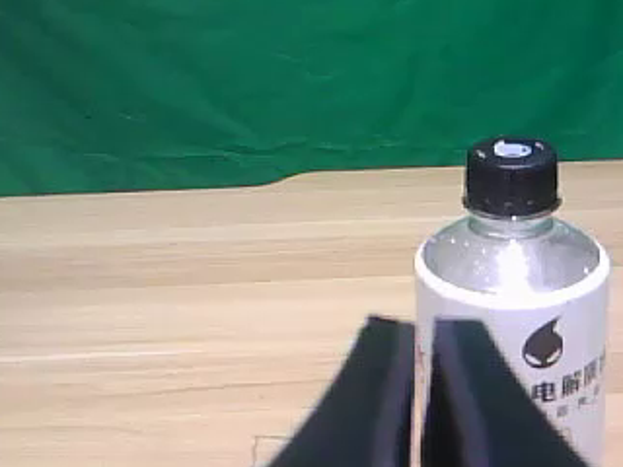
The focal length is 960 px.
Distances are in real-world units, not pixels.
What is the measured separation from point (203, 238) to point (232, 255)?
0.040m

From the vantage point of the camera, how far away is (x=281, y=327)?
585 millimetres

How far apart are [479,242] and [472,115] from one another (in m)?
0.737

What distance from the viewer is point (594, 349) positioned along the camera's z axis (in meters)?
0.307

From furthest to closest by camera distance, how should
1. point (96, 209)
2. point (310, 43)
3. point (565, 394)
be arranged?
point (310, 43)
point (96, 209)
point (565, 394)

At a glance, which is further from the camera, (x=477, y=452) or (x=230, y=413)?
(x=230, y=413)

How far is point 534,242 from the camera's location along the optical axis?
0.991 feet

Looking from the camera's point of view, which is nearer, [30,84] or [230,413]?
[230,413]

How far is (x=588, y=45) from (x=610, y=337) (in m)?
0.509

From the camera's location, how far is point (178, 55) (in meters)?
1.036

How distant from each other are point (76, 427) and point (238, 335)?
0.349ft

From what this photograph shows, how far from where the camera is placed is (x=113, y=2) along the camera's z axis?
102.1 centimetres

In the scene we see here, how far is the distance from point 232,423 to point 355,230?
0.752ft

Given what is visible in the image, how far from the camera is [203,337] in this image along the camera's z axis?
58.4 cm

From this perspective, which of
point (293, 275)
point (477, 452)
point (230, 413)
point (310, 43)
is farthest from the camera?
point (310, 43)

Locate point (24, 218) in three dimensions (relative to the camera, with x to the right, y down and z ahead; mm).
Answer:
(-217, -12, 766)

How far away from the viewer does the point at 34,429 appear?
20.41 inches

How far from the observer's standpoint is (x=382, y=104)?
1.031 meters

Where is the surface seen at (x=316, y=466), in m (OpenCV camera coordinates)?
(0.001, 0.020, 0.085)

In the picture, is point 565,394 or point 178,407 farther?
point 178,407

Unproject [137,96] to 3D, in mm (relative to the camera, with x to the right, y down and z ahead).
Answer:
(-186, -149, 1058)

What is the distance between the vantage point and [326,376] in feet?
1.753

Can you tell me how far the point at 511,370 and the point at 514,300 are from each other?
7.70 inches
